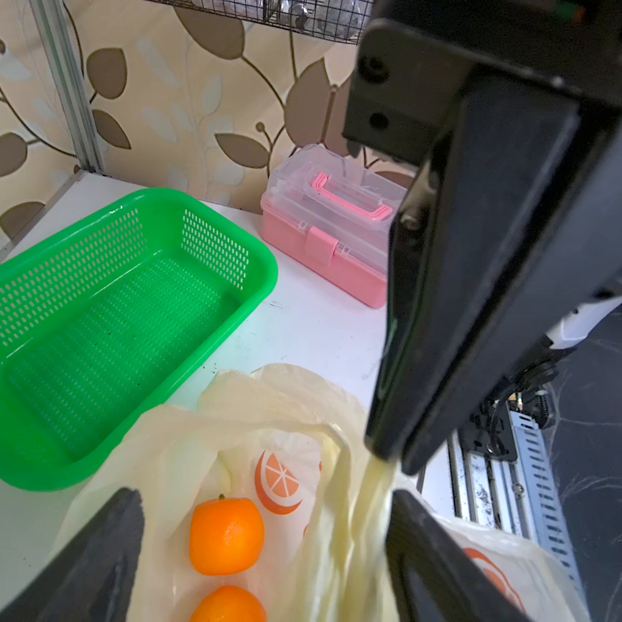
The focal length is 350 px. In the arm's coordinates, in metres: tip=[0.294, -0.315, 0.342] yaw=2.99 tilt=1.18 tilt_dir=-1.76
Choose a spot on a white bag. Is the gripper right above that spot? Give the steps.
White bag: pixel (334, 581)
Going straight down, the gripper lands at: (240, 590)
Offset right in the picture ≈ 0.021 m
Offset up in the picture ≈ -0.015 m (measured in the arm's xy plane; from this camera angle, the point appears above the landing spot)
Picture right, in the arm's axes = (cos(yaw), sin(yaw)) = (cos(2.99), sin(2.99)) = (-0.989, 0.151)
Picture up, in the arm's axes = (-sin(yaw), cos(yaw)) = (-0.151, -0.989)
Move = offset right × picture right + offset up × picture up = 0.021 × (-0.989, 0.151) + (-0.015) × (-0.151, -0.989) = (-0.019, 0.018) m
Goal = tip + move = (0.294, -0.315) + (-0.019, 0.018) = (0.275, -0.297) m
Distance to move = √((-0.019)² + 0.018²) = 0.026 m
Lined up (within 0.02 m)? 0.026 ≥ 0.02, so no
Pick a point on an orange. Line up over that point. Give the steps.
Orange: pixel (226, 523)
Going straight down, the gripper lands at: (240, 590)
Offset right in the picture ≈ -0.015 m
Offset up in the picture ≈ 0.045 m
Picture right, in the arm's axes = (cos(yaw), sin(yaw)) = (cos(2.99), sin(2.99)) = (-0.989, 0.151)
Picture up, in the arm's axes = (-sin(yaw), cos(yaw)) = (-0.151, -0.989)
Move = offset right × picture right + offset up × picture up = -0.015 × (-0.989, 0.151) + 0.045 × (-0.151, -0.989) = (0.008, -0.047) m
Goal = tip + move = (0.294, -0.315) + (0.008, -0.047) = (0.302, -0.362) m
Distance to move = √(0.008² + (-0.047)²) = 0.048 m
Lined up already (within 0.02 m)? 0.048 ≥ 0.02, so no
